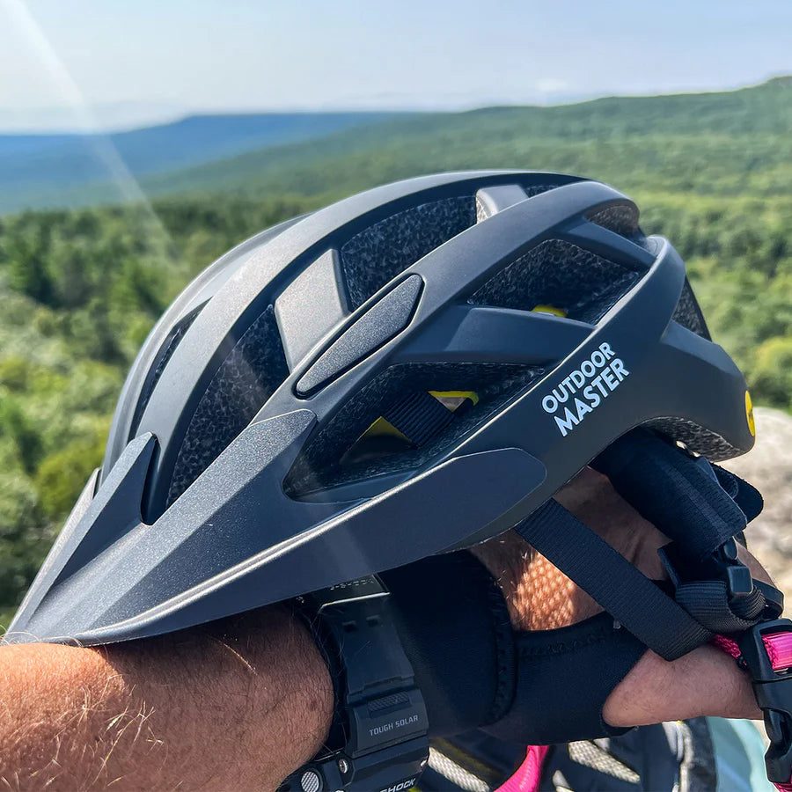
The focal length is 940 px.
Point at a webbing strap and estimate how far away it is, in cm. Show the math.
Position in the image: (612, 582)
Endpoints: (531, 515), (693, 649)
Apparent size = √((693 − 531)² + (649 − 515)²) = 210 px
True size ≈ 8.5 cm
Depth = focal length × true size / apparent size = 940 × 8.5 / 210 = 38.0 cm
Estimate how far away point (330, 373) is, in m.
0.38
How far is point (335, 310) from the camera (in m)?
0.40
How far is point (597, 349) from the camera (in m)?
0.39
